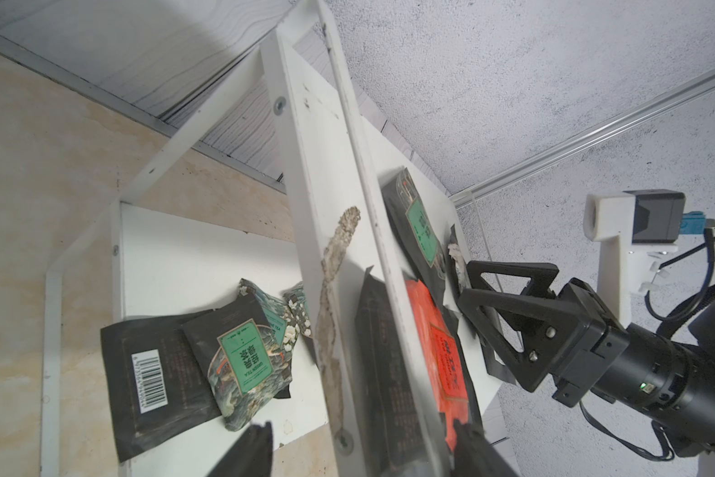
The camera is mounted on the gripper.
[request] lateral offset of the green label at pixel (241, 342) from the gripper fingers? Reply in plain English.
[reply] The side-to-side move that centers the gripper on the green label at pixel (241, 342) is 9.1 centimeters left.
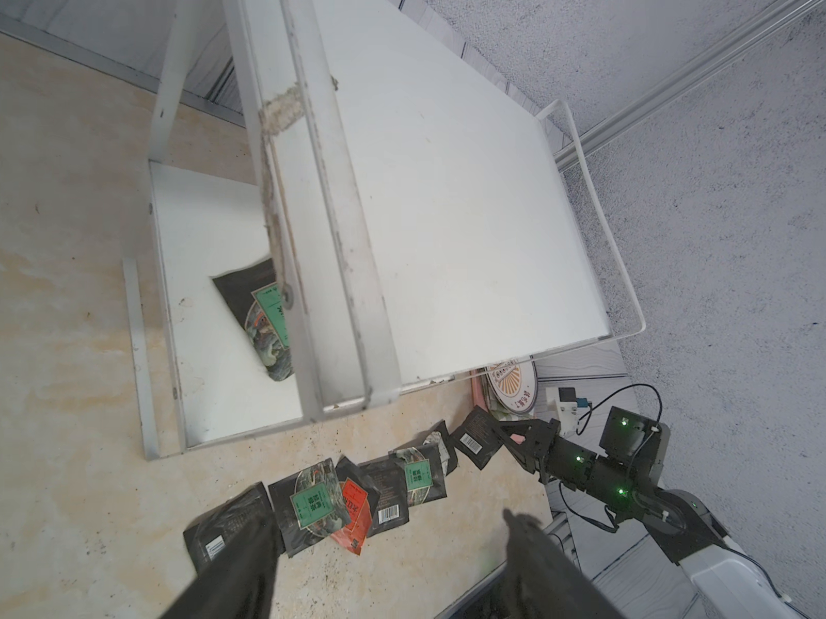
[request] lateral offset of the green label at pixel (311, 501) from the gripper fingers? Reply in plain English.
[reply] The side-to-side move that centers the gripper on the green label at pixel (311, 501) is 8.3 centimeters left.
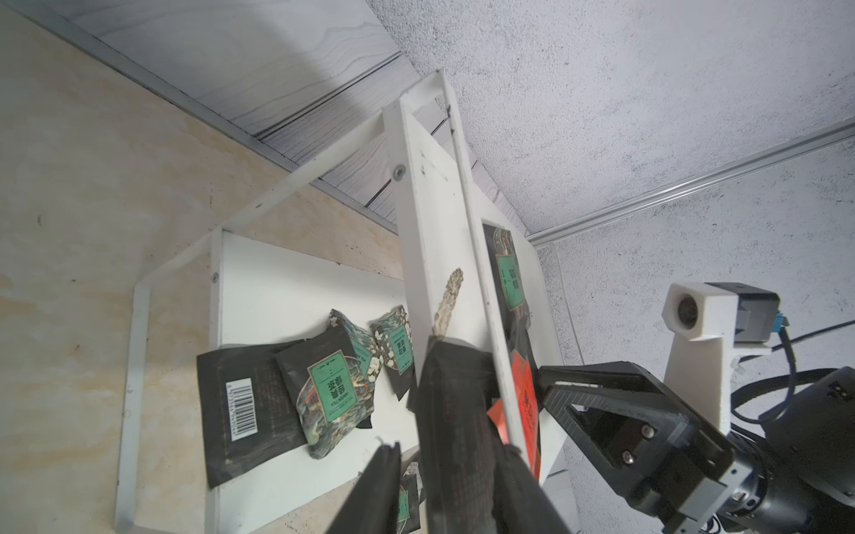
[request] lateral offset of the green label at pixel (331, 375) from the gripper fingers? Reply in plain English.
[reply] The side-to-side move that centers the gripper on the green label at pixel (331, 375) is 9.3 centimeters left.
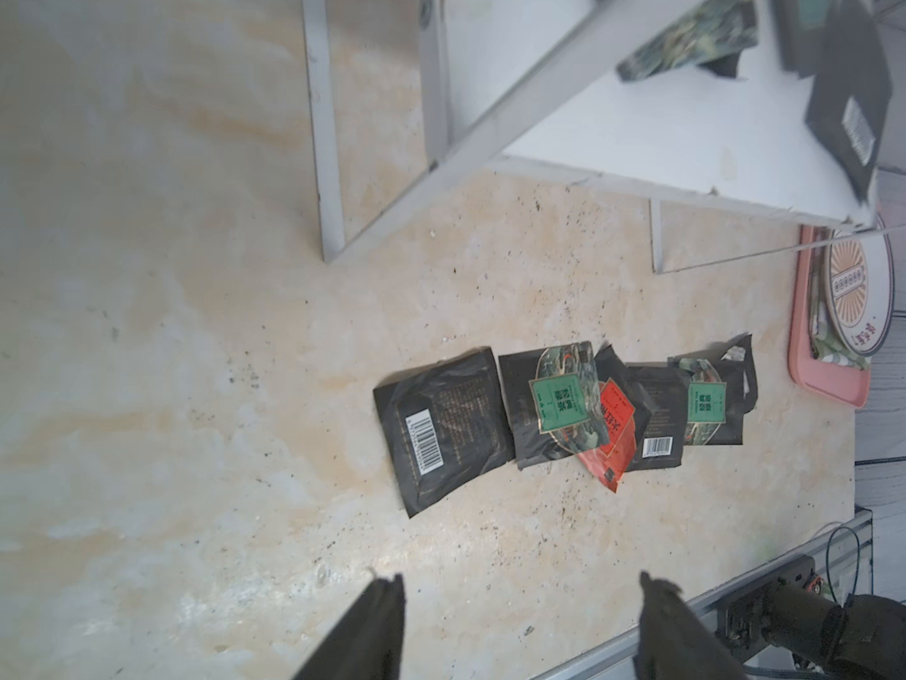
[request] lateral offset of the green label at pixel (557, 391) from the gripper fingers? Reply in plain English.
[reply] The side-to-side move that centers the gripper on the green label at pixel (557, 391) is 3.8 centimeters right.
